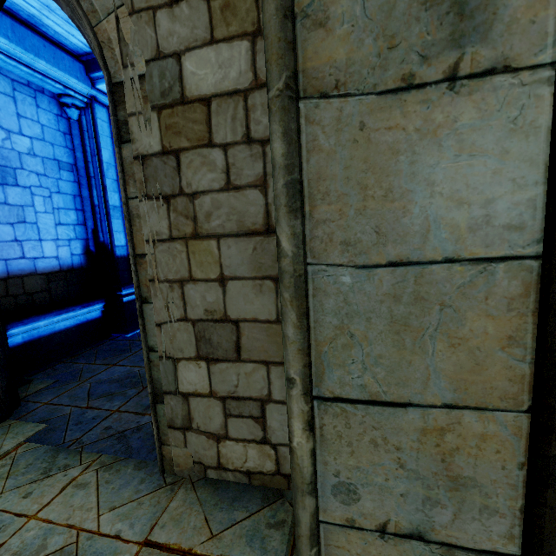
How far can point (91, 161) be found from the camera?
6.59 meters

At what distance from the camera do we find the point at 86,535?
2123mm

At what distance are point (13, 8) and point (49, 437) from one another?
6913mm

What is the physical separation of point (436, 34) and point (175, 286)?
2.13m

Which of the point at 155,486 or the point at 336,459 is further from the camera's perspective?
the point at 155,486

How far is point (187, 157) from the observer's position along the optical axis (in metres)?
2.11

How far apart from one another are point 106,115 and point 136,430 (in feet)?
23.9

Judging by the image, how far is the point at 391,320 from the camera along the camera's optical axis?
93cm

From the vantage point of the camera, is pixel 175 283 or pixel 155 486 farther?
pixel 155 486

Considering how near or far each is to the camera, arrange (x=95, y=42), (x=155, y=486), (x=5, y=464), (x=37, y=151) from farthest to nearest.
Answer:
1. (x=37, y=151)
2. (x=5, y=464)
3. (x=155, y=486)
4. (x=95, y=42)

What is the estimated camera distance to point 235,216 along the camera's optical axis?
209 cm

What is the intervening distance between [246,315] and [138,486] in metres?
1.92

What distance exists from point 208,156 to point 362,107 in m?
1.50

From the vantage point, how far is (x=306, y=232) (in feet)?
3.12

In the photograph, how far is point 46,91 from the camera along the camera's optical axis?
5.85 m

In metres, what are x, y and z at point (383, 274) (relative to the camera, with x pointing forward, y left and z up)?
(0.91, -0.35, 0.01)

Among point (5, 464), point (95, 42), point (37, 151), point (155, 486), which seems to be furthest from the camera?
point (37, 151)

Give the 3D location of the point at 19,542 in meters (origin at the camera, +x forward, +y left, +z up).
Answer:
(2.10, 1.96, -2.00)

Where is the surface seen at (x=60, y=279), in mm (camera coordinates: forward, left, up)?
(6027, 4718, -28)

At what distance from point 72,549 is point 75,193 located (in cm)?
670

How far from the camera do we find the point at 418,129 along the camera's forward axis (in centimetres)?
83

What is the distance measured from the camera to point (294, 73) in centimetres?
87
